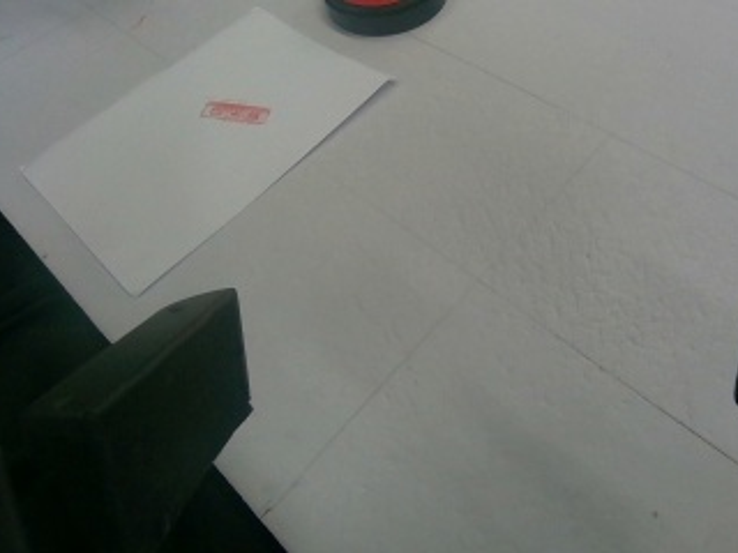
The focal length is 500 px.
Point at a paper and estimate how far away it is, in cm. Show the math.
Position in the image: (148, 178)
Edges: (78, 233), (316, 43)
Span in pixels = √((316 − 78)² + (233 − 43)²) = 305 px
Real span ≈ 14.7 cm
Distance from the camera = focal length × real span / span in pixels = 500 × 14.7 / 305 = 24.1 cm
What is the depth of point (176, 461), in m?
0.07
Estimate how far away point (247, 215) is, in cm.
21.5
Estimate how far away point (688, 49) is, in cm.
23.9
